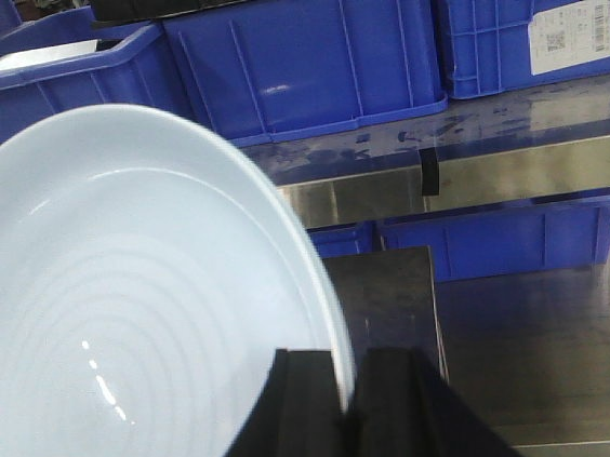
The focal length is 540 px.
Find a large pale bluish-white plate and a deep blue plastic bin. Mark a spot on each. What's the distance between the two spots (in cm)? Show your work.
Large pale bluish-white plate: at (159, 269), depth: about 15.9 cm
Deep blue plastic bin: at (275, 70), depth: about 66.5 cm
Offset across the image: about 22.0 cm
Depth offset = 66.5 - 15.9 = 50.6 cm
Distance = sqrt(offset across the image^2 + depth offset^2) = sqrt(22.0^2 + 50.6^2) = 55.2 cm
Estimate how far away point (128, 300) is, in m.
0.163
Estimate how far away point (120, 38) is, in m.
0.692
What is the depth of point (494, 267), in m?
1.141
